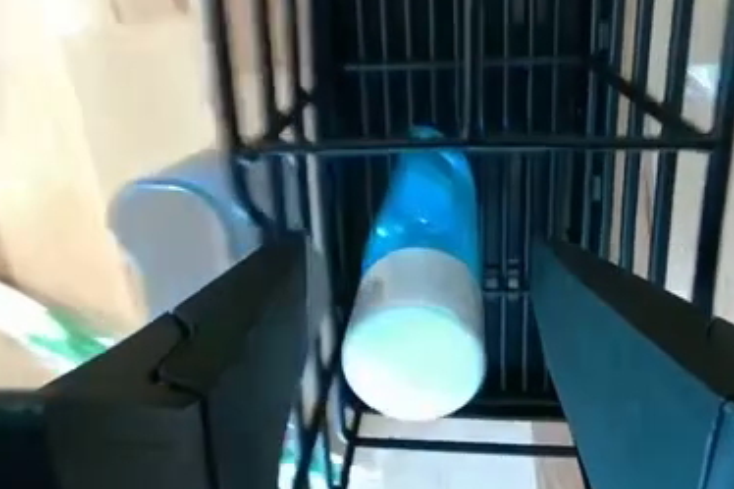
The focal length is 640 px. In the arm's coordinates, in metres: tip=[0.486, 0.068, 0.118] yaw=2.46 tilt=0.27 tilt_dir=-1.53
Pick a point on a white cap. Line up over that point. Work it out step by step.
White cap: at (413, 338)
Spot straight below the gripper: (420, 273)
Error right in the picture ≈ 0.000 m
Error up in the picture ≈ -0.008 m
Picture right, in the arm's axes = (cos(yaw), sin(yaw)) = (cos(2.46), sin(2.46)) = (-0.777, 0.630)
Picture up, in the arm's axes = (-sin(yaw), cos(yaw)) = (-0.630, -0.777)
Move = error right × picture right + error up × picture up = 0.000 × (-0.777, 0.630) + (-0.008) × (-0.630, -0.777) = (0.005, 0.006) m
Target = tip + move = (0.486, 0.068) + (0.005, 0.006) = (0.491, 0.074) m
Length of the move = √(0.005² + 0.006²) = 0.008 m
Lined up before moving (within 0.02 m)? 0.008 < 0.02, so yes
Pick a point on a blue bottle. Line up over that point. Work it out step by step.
Blue bottle: at (420, 213)
Spot straight below the gripper: (420, 273)
Error right in the picture ≈ -0.002 m
Error up in the picture ≈ 0.006 m
Picture right, in the arm's axes = (cos(yaw), sin(yaw)) = (cos(2.46), sin(2.46)) = (-0.777, 0.630)
Picture up, in the arm's axes = (-sin(yaw), cos(yaw)) = (-0.630, -0.777)
Move = error right × picture right + error up × picture up = -0.002 × (-0.777, 0.630) + 0.006 × (-0.630, -0.777) = (-0.002, -0.006) m
Target = tip + move = (0.486, 0.068) + (-0.002, -0.006) = (0.484, 0.062) m
Length of the move = √((-0.002)² + (-0.006)²) = 0.006 m
Lined up before moving (within 0.02 m)? 0.006 < 0.02, so yes
